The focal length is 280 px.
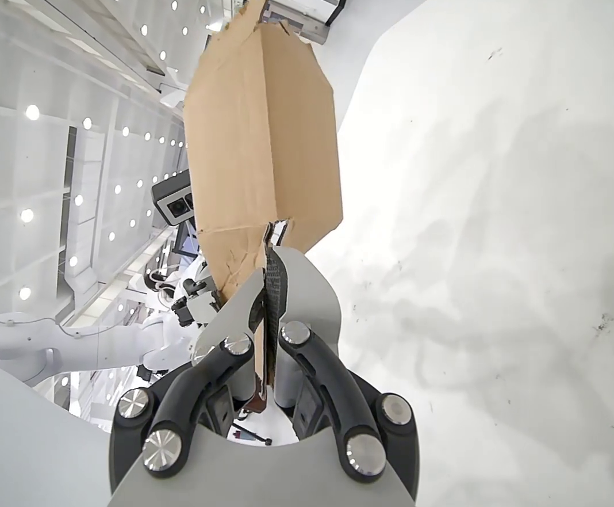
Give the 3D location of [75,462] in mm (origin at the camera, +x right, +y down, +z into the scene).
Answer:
(-272, 246, 269)

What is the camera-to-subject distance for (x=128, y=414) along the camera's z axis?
0.064 meters

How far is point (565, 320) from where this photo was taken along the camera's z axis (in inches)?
6.40

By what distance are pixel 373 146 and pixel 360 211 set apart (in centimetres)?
11.5

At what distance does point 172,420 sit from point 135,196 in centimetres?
647.2

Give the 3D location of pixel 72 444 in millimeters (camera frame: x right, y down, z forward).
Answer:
(-289, 236, 284)

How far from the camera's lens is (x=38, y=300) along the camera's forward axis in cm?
358.3

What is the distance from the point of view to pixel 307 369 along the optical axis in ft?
0.253

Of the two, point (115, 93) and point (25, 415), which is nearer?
point (25, 415)

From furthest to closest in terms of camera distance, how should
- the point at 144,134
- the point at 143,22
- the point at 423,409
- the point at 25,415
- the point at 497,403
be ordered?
the point at 144,134 → the point at 143,22 → the point at 25,415 → the point at 423,409 → the point at 497,403

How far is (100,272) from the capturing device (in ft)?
16.230

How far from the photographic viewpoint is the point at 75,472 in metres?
0.261

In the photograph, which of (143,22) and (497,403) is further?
(143,22)

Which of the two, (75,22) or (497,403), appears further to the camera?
(75,22)

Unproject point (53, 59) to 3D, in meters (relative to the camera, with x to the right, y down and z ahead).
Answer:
(-3.251, -2.533, 3.144)

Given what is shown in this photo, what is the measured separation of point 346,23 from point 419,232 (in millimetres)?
4600

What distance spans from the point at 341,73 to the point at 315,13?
4.681 ft

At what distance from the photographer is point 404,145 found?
38.3 cm

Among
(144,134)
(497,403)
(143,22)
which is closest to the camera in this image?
(497,403)

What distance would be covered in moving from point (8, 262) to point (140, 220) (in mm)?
2659

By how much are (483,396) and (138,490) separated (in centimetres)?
21.7

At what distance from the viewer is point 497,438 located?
0.572 ft

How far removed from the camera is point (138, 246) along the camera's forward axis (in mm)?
5478
